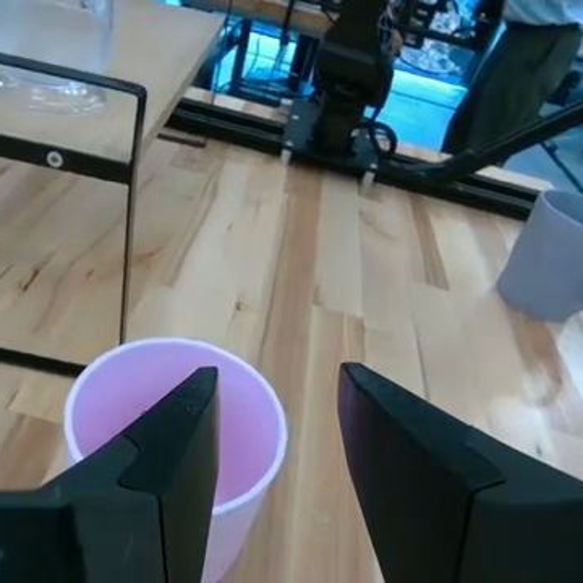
Which side would I find the cup seen at <577, 242> on relative to my fingers, left or right? Right
how far ahead along the gripper direction is the cup seen at <577, 242>
(in centimetres) 33.7 cm
